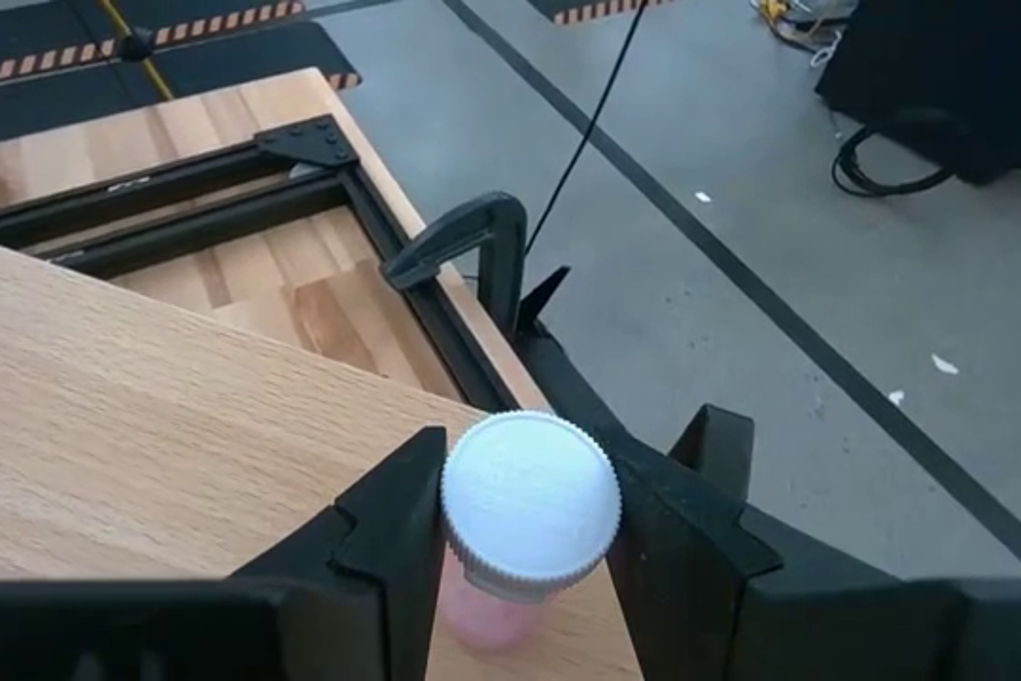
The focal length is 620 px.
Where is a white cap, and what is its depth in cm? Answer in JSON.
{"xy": [530, 488], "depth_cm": 8.9}
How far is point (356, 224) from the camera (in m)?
0.42
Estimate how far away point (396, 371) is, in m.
0.35
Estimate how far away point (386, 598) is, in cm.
6.1
